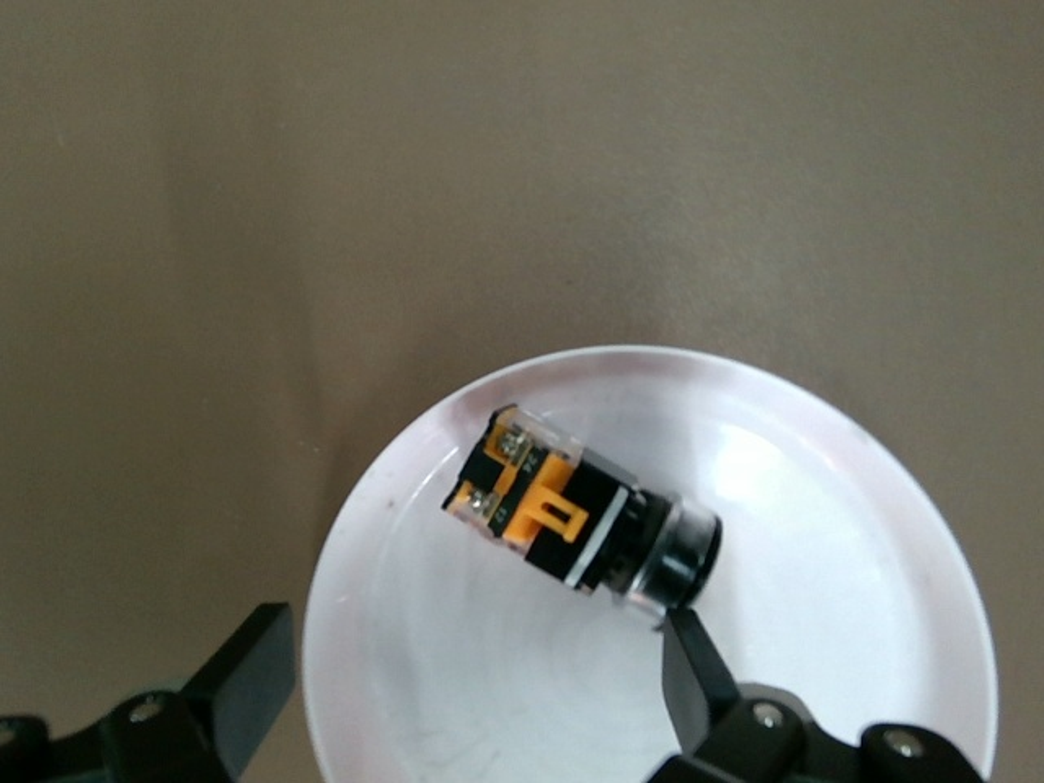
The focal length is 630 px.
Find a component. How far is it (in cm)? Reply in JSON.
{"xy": [534, 490], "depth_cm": 15.2}
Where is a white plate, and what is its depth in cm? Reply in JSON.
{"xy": [459, 667], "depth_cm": 19.0}
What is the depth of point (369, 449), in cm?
19.8
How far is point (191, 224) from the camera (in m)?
0.20
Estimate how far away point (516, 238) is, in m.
0.19
